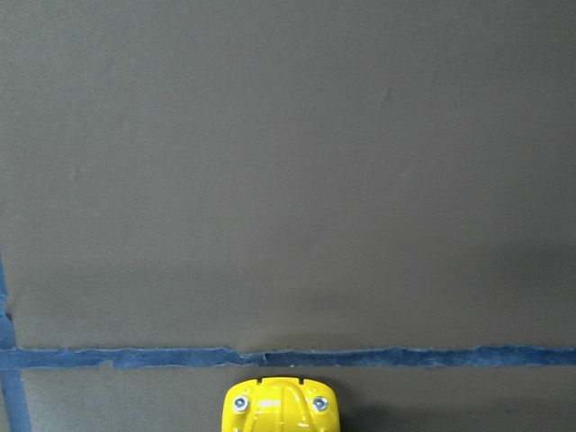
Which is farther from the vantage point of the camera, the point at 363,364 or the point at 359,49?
the point at 363,364

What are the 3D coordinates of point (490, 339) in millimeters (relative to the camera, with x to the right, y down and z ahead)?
(87, 52, 179)

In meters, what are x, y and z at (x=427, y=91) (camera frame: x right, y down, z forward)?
(0.054, -0.049, 0.161)

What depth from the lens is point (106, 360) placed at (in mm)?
185

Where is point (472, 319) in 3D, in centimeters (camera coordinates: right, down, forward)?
(7.9, 4.3, 17.7)

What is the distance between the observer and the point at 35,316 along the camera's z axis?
0.181 metres

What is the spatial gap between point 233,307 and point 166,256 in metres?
0.036

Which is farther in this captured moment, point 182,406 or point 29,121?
point 182,406

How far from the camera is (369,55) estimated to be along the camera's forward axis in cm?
15.9

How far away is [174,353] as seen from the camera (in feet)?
0.601

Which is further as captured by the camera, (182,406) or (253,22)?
(182,406)

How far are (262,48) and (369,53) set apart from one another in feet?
0.134

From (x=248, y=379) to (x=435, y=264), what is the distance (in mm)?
95

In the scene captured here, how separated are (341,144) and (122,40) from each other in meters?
0.093

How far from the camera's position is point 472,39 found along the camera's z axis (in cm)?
15.7

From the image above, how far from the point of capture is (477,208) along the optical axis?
0.553 ft

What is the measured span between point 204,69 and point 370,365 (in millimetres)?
141

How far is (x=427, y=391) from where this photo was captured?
18.4 centimetres

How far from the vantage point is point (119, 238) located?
0.174 metres

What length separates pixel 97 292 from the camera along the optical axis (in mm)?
179

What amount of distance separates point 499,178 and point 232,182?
0.349 ft
